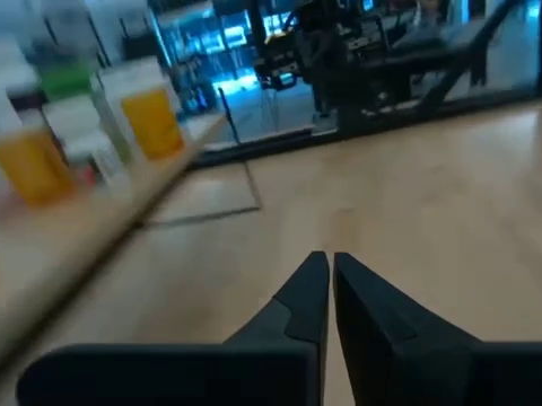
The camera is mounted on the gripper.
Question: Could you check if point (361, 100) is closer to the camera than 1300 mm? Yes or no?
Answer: yes

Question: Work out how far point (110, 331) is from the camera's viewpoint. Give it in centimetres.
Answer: about 36.7 cm

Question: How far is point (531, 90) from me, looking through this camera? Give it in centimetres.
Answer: about 64.2 cm

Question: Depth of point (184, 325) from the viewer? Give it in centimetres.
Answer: about 34.4 cm

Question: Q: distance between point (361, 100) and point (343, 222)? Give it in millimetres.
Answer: about 343 mm

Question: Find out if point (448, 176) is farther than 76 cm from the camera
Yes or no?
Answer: no

